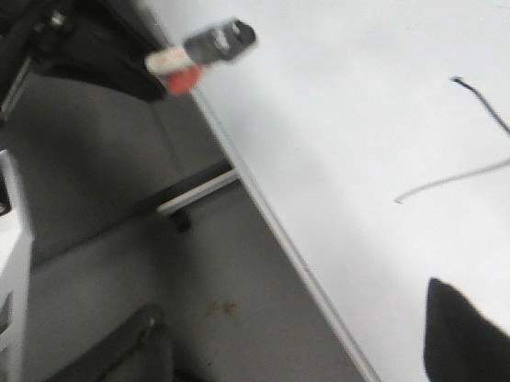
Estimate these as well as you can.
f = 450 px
To be in line with the whiteboard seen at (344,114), the fingertips should slide 4.6 centimetres right.
The axial distance from the jaws to the whiteboard is 35.0 centimetres.
Looking through the wrist camera, the vertical separation between the gripper's forward line and the whiteboard is 0.3 centimetres up.
